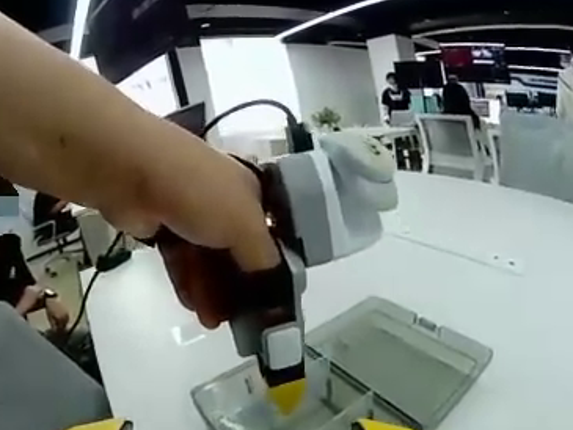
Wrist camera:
Tell me the distance from the viewpoint to the point at [405, 145]. Give it in millimeters.
Answer:
3917 mm
Is the point at [109, 275] at less than 300 mm from the camera? Answer yes or no.
Answer:
No
From the point at [405, 145], how far is the point at [292, 27] (millimeters)?
Answer:
2707 mm
How far is the point at [481, 358] from where the picture was taken (millimeters)?
Answer:
251 mm
what is distance of the point at [292, 27] to the camera
Give it in millimeters.
Answer:
4847 mm
the camera and the point at [299, 168] more than 400 mm apart? Answer yes or no.
Answer:
No
Let me know the depth of the point at [195, 240]. Give it in millimeters.
Answer:
162 mm
